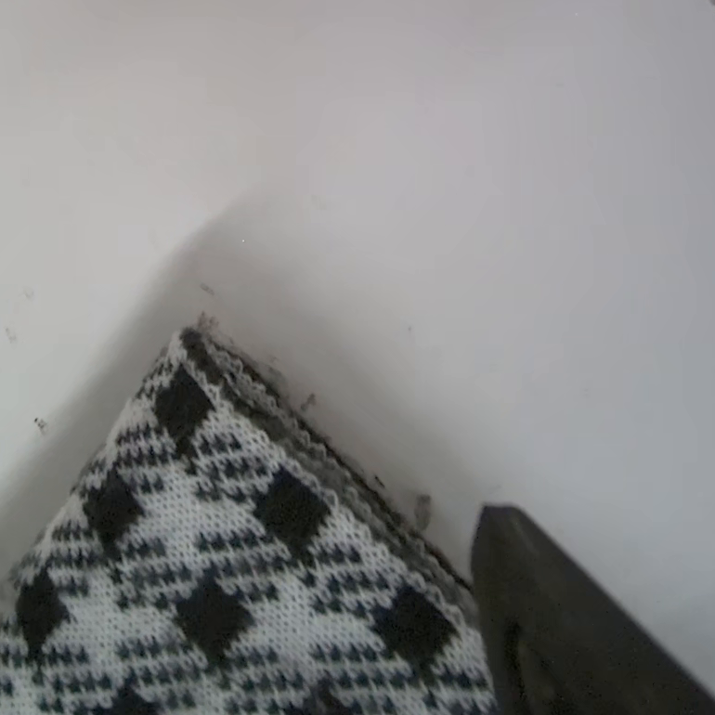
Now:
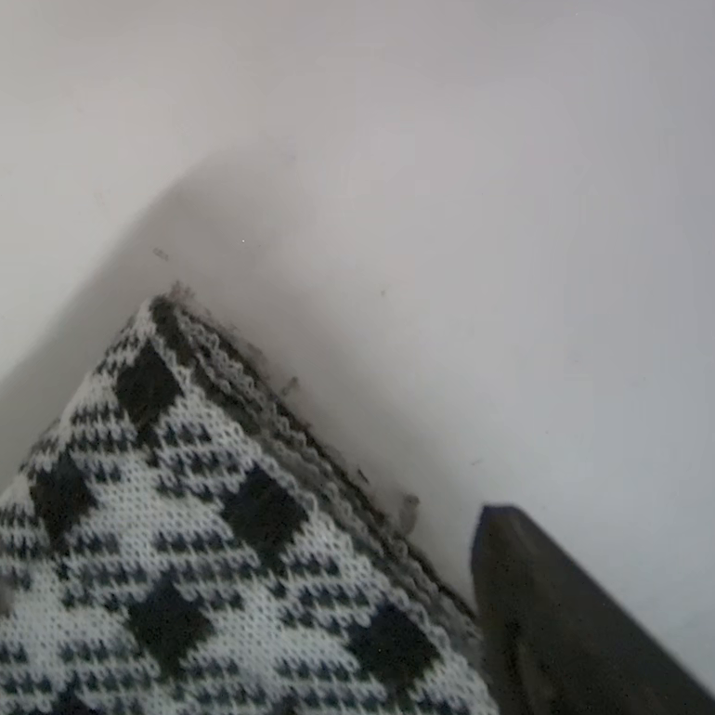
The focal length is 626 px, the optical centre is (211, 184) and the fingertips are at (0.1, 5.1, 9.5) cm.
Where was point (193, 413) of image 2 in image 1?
[224, 425]
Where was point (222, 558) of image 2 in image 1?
[256, 553]
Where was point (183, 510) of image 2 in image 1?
[220, 511]
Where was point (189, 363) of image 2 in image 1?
[218, 382]
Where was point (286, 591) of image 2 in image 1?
[315, 579]
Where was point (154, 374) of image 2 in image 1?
[188, 393]
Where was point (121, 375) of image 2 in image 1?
[158, 397]
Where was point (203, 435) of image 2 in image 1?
[234, 444]
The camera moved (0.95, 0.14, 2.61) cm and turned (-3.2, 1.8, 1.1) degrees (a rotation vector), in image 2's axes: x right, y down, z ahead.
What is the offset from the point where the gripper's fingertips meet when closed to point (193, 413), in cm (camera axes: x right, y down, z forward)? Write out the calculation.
In image 1: (224, 425)
Lens distortion: small
With the camera's turn undone = (224, 425) rotated by (3.2, -1.8, -1.1) degrees = (208, 386)
Disparity in y = 386 − 413 = -27 px
Pixels from centre = 386 − 184 = 202 px
Depth = (focal length × move down − pixels from centre × move ahead) ÷ disparity = (626 × 0.14 − 202 × 2.61) ÷ (-27) = (87.64 − 527.22) ÷ (-27) = -439.58 ÷ (-27) = 16.3 cm
Right of the camera ≈ -0.5 cm
Down from the camera ≈ 5.6 cm
Offset = (right, down, depth) − fingertips = (-0.5, 5.6, 16.3) − (0.1, 5.1, 9.5) = (-0.6, 0.5, 6.8) cm
Between the fingers? no
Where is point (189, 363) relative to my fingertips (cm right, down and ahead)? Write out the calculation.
In image 1: (218, 382)
Lens distortion: small
With the camera's turn undone = (218, 382) rotated by (3.2, -1.8, -1.1) degrees = (202, 344)
Disparity in y = 344 − 363 = -19 px
Pixels from centre = 344 − 184 = 160 px
Depth = (focal length × move down − pixels from centre × move ahead) ÷ disparity = (626 × 0.14 − 160 × 2.61) ÷ (-19) = (87.64 − 417.6) ÷ (-19) = -329.96 ÷ (-19) = 17.4 cm
Right of the camera ≈ -0.6 cm
Down from the camera ≈ 4.6 cm
Offset = (right, down, depth) − fingertips = (-0.6, 4.6, 17.4) − (0.1, 5.1, 9.5) = (-0.7, -0.5, 7.9) cm
Between the fingers? no
